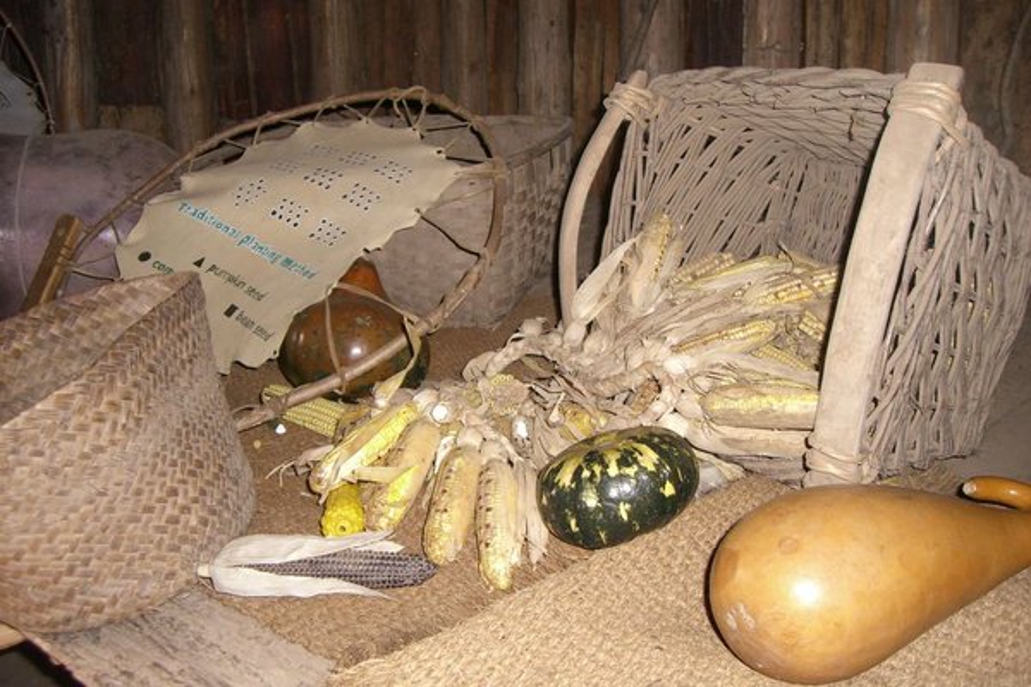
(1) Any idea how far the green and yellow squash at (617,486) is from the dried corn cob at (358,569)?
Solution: 0.28 m.
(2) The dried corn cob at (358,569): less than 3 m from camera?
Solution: Yes.
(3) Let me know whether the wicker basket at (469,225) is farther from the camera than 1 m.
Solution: Yes.
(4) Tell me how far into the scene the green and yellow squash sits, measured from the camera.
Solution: 1.29 m.
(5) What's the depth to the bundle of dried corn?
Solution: 1.45 m.
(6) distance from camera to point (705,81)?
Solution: 1.51 m.
